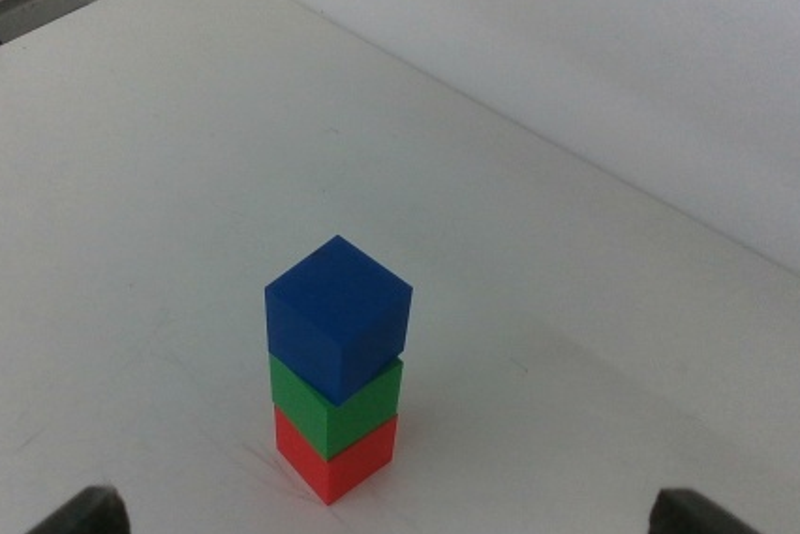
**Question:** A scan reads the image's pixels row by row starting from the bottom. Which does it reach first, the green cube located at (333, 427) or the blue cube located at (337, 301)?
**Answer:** The green cube.

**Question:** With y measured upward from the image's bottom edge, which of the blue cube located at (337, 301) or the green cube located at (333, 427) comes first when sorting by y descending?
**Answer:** The blue cube.

